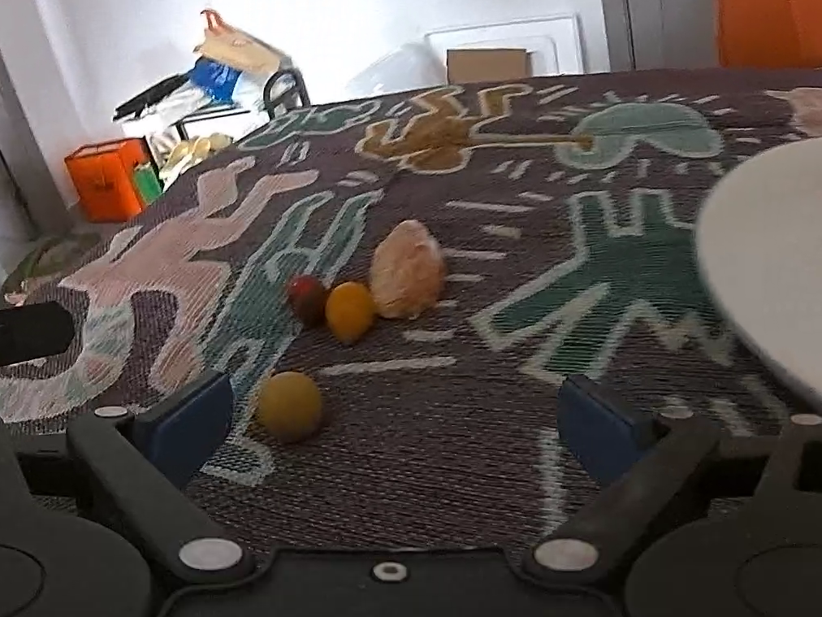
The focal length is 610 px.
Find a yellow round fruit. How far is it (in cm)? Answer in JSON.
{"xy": [290, 403], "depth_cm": 22.7}
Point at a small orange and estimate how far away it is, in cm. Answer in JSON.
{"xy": [348, 312], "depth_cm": 27.7}
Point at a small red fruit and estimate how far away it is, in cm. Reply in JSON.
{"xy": [308, 293], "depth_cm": 28.9}
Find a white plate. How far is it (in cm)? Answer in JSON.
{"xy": [804, 293], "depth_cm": 21.2}
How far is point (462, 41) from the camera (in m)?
1.730
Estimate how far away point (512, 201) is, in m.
0.349
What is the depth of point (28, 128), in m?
2.381
